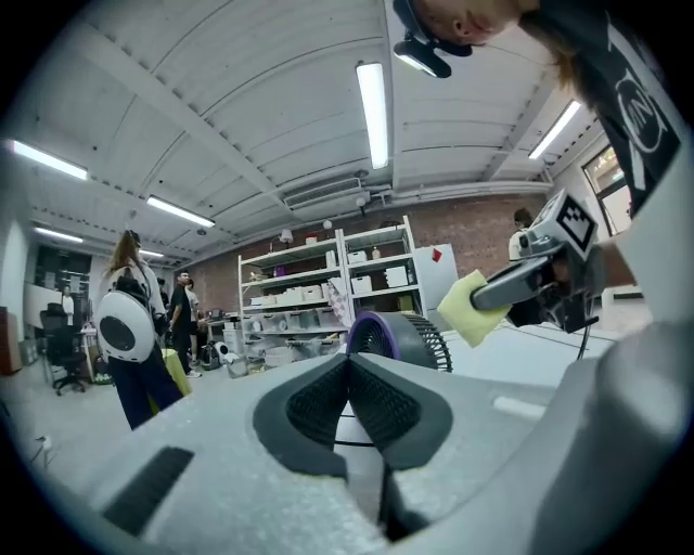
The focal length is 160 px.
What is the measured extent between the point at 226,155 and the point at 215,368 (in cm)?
321.9

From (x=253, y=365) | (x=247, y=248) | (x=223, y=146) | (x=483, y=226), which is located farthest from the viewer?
(x=247, y=248)

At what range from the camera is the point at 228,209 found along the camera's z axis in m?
2.623

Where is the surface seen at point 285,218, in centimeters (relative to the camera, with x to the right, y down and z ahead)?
(-137.8, -121.7, 344.1)

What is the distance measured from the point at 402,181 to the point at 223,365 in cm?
468.5

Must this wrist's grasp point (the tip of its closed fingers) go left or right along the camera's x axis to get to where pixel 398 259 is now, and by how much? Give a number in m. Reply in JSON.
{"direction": "right", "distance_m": 0.704}

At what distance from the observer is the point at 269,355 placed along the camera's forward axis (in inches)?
71.78

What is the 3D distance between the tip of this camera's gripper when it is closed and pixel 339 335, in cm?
222.0

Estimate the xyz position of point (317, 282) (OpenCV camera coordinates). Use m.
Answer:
(-0.560, 0.177, 2.994)

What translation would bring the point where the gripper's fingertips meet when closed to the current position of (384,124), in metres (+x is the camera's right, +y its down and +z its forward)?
(0.345, -1.481, 1.123)

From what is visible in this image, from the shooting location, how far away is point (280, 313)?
7.721ft

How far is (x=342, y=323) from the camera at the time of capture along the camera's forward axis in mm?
2060

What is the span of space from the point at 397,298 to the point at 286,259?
2.116 meters

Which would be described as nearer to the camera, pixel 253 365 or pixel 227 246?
pixel 253 365

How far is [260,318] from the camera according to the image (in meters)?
2.419

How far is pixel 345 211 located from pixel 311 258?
43.46 inches

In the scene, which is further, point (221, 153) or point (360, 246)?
point (360, 246)

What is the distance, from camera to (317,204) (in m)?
2.639

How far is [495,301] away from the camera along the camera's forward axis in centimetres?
15.1

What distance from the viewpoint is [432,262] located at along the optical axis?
83.39 inches

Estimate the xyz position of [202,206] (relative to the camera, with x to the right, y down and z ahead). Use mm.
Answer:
(-2686, -1230, 2326)

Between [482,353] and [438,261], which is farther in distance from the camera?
[438,261]

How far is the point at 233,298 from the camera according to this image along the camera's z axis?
352.0 cm

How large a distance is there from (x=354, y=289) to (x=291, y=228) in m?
1.998

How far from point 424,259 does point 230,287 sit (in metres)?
4.270

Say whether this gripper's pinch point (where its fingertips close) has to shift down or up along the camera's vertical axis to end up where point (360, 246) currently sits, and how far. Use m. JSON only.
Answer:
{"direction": "up", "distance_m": 0.513}

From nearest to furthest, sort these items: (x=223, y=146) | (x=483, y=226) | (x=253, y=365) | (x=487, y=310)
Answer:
(x=487, y=310), (x=223, y=146), (x=253, y=365), (x=483, y=226)
